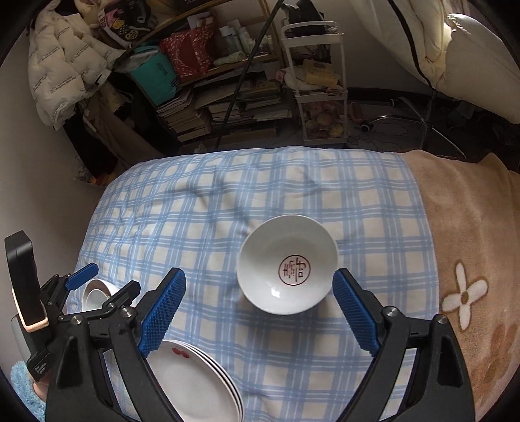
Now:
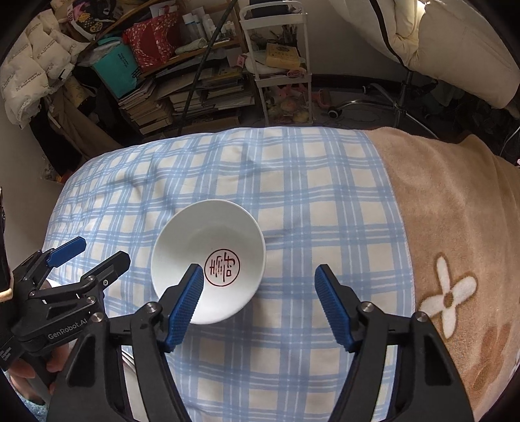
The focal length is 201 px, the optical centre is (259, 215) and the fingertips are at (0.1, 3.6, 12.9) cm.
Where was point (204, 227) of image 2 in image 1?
[281, 237]
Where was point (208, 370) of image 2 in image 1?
[276, 358]
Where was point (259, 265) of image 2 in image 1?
[330, 269]
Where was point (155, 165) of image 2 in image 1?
[221, 178]
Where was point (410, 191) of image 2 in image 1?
[437, 209]
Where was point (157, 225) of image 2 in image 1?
[230, 233]
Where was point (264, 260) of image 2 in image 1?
[337, 265]
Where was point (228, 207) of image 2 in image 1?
[306, 222]
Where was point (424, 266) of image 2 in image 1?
[446, 270]
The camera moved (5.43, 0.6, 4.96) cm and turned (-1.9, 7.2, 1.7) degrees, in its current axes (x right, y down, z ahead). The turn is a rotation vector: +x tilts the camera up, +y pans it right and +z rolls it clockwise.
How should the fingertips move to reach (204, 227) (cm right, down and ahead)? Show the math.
In image 1: (281, 237)
Lens distortion: small
Without the rotation = (281, 237) rotated by (1.9, -7.2, -1.7) degrees = (256, 230)
Parallax in x = 256 - 204 = 52 px
Pixels from centre = 256 - 259 = -3 px
Depth = (focal length · move right - pixels from centre · move ahead) / parallax = (201 · 5.43 - (-3) · 4.96) / 52 = (1091.43 - (-14.88)) / 52 = 1106.31 / 52 = 21.3 cm
Right of the camera ≈ -6.0 cm
Down from the camera ≈ 1.2 cm
Offset = (right, down, depth) - fingertips = (-6.0, 1.2, 21.3) - (0.1, 3.6, 12.9) = (-6.1, -2.4, 8.4) cm
Is that point where the fingertips would close? no
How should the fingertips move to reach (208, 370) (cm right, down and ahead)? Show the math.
In image 1: (276, 358)
Lens distortion: too large to triangulate
Estimated depth ≈ 16.0 cm
Right of the camera ≈ -5.3 cm
Down from the camera ≈ 16.4 cm
Offset = (right, down, depth) - fingertips = (-5.3, 16.4, 16.0) - (0.1, 3.6, 12.9) = (-5.4, 12.8, 3.1) cm
Is that point where the fingertips would close? no
